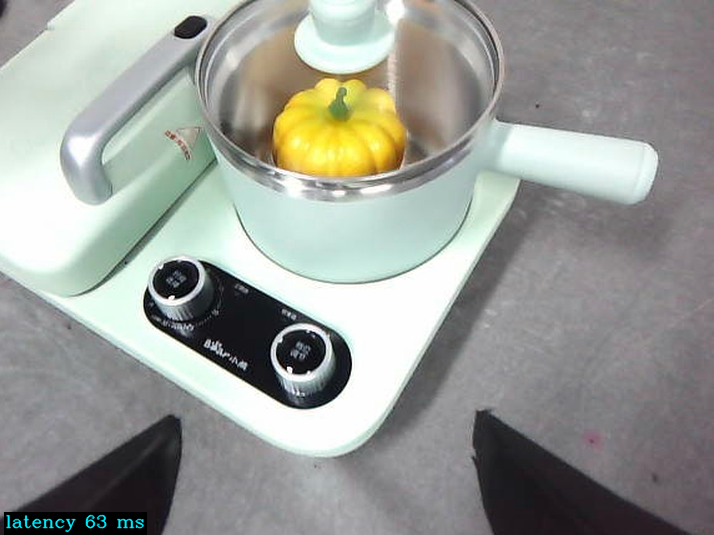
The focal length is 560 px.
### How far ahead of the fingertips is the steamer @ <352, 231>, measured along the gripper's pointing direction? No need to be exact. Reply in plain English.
17 cm from the fingertips.

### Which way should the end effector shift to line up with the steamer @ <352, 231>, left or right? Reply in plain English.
right

